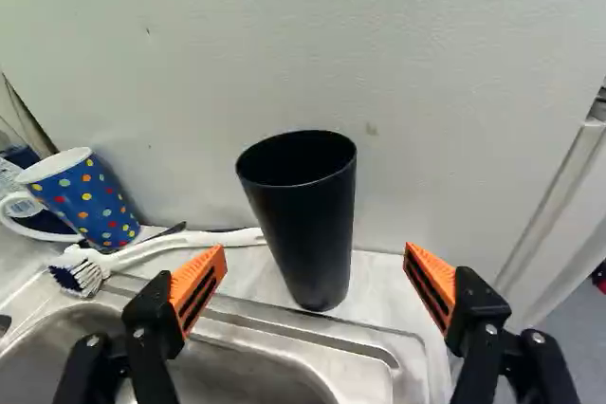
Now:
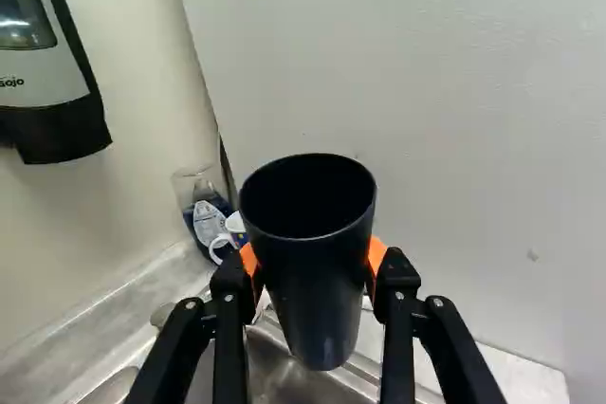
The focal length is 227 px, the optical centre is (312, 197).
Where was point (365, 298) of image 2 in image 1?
[231, 233]
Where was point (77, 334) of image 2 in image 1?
out of view
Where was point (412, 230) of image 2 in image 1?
[251, 132]
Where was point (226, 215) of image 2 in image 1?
[22, 166]
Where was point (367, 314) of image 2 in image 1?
[239, 251]
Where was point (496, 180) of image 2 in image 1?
[311, 26]
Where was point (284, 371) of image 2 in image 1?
hidden
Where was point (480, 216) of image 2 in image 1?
[310, 89]
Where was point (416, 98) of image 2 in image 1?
out of view
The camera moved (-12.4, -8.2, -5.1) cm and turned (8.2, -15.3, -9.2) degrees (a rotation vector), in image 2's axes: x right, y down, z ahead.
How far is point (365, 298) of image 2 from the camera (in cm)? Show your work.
Same point in image 1: (231, 233)
Lens distortion: small
With the camera's turn undone = (231, 233) rotated by (-8.2, 15.3, 9.2) degrees = (286, 256)
Parallax in x = 286 - 365 = -79 px
Pixels from centre = 286 - 312 = -26 px
Depth = (focal length * move right - pixels from centre * move ahead) / parallax = (227 * (-12.4) - (-26) * (-5.1)) / (-79) = (-2814.8 - 132.6) / (-79) = -2947.4 / (-79) = 37.3 cm
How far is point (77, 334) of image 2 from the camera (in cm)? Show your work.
Same point in image 1: out of view, so can't triangulate
Estimated depth: about 33.0 cm
